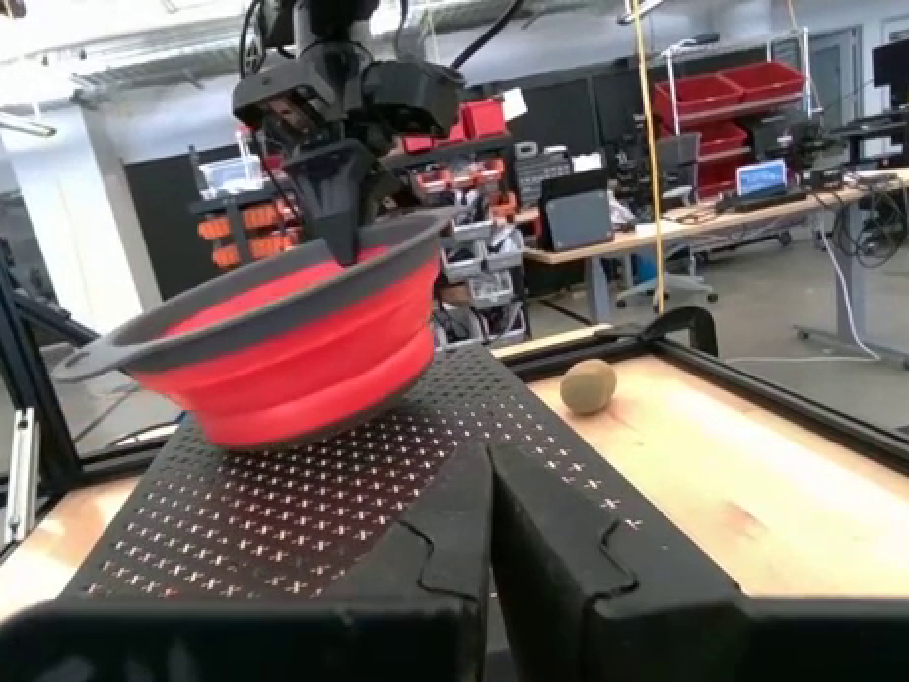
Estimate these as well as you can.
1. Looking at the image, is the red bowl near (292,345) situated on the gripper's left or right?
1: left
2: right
1
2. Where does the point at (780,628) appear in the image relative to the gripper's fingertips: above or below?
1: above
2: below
2
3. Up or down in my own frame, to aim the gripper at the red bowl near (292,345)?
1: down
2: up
1
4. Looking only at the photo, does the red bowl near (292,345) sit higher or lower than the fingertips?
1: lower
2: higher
2
